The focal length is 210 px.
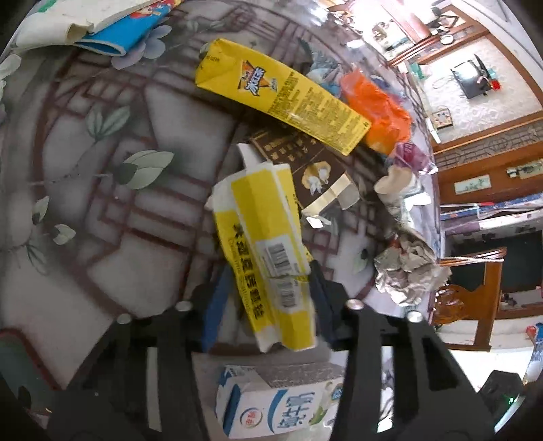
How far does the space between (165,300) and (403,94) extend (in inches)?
24.31

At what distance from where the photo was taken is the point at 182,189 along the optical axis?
0.129m

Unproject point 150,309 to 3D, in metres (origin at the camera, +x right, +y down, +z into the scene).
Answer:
(-0.076, 0.062, 0.106)

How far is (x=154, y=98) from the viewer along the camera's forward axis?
0.411 ft

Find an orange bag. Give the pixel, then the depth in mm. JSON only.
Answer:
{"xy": [377, 112], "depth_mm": 175}

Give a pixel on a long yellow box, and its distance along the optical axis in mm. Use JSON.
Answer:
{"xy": [281, 95], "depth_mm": 122}

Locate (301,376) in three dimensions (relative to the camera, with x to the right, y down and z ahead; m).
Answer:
(0.024, 0.125, 0.122)

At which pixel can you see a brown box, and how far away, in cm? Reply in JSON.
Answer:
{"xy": [305, 166], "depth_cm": 15.3}

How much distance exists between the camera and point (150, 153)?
121 millimetres

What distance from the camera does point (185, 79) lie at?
139 millimetres

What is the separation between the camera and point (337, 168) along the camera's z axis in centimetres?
16.4

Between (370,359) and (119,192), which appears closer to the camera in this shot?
(370,359)

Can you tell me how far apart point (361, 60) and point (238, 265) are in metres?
0.443

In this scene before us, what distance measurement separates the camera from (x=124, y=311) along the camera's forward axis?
97mm

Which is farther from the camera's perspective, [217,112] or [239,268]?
[217,112]

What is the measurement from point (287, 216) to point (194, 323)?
0.068 m

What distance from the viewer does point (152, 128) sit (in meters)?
0.123

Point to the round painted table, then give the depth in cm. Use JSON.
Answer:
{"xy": [101, 189], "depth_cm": 10.2}

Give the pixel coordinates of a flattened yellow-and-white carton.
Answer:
[265, 244]

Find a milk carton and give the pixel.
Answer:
[278, 403]

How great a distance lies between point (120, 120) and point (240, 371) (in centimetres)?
19.9

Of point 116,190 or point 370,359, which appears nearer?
point 370,359

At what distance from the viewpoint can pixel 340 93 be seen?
17.9cm
